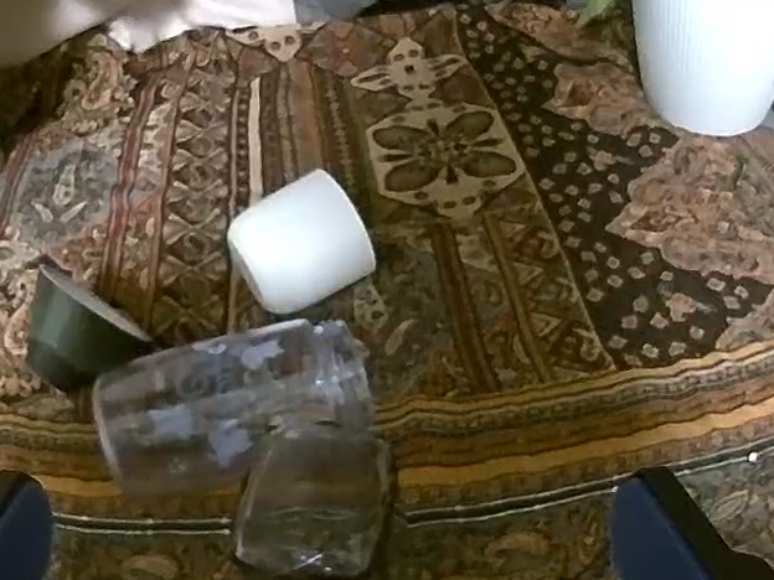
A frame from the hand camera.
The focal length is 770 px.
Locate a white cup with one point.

(302, 255)

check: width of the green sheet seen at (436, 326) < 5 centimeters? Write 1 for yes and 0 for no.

No green sheet in view

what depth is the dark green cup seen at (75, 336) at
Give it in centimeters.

39.2

